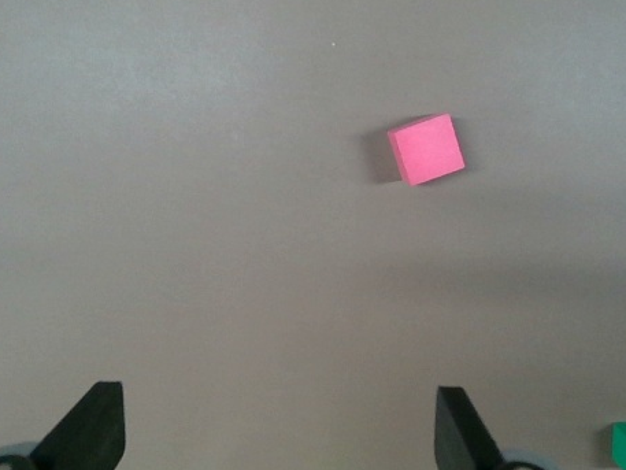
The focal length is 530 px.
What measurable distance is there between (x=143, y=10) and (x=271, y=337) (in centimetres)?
40.9

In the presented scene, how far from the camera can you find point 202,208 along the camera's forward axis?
626 millimetres

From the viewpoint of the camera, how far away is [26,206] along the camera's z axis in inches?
24.87

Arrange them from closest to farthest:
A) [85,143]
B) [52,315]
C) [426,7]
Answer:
1. [426,7]
2. [85,143]
3. [52,315]

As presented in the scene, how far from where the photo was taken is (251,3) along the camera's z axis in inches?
22.65

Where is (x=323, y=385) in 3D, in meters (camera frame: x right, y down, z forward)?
(0.014, 0.188, 0.670)

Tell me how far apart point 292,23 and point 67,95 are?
0.270m

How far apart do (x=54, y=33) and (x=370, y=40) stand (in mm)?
356

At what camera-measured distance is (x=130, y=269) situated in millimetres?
645

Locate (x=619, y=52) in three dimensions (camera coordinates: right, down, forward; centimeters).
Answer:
(34.0, -20.2, 57.5)

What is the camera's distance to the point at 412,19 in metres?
0.574

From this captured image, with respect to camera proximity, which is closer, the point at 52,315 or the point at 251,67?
the point at 251,67

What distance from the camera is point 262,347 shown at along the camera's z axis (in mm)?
662

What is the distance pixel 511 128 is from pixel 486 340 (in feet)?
0.840

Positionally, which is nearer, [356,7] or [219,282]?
[356,7]

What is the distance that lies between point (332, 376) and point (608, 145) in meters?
0.424

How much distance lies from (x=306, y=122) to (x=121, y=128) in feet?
0.702

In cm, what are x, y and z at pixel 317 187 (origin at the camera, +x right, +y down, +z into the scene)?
(0.5, -5.6, 61.7)

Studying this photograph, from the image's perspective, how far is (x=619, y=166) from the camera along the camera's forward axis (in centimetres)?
60.2

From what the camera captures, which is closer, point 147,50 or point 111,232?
point 147,50

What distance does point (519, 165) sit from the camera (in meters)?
0.605

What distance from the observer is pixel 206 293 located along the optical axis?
0.649m

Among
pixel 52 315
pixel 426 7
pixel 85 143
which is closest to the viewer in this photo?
pixel 426 7
